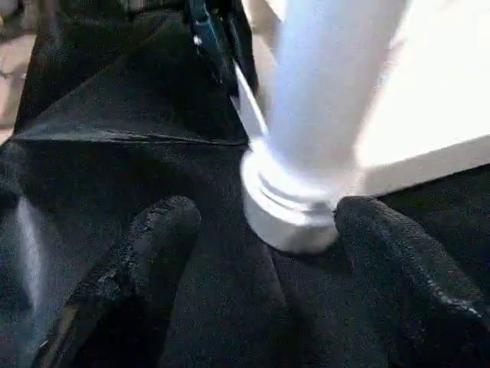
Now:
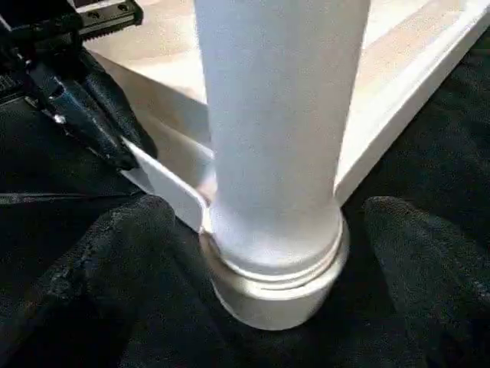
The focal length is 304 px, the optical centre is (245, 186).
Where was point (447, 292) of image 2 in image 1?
on the gripper
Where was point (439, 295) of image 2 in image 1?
on the gripper
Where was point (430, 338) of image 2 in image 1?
on the gripper
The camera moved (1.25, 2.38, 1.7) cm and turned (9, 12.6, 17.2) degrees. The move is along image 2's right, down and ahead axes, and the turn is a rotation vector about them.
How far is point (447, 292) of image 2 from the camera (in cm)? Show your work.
Same point in image 1: it moves with the camera, so can't triangulate
Depth ≈ 6.2 cm
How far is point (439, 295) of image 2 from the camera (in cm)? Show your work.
Same point in image 1: it moves with the camera, so can't triangulate
Depth ≈ 6.4 cm
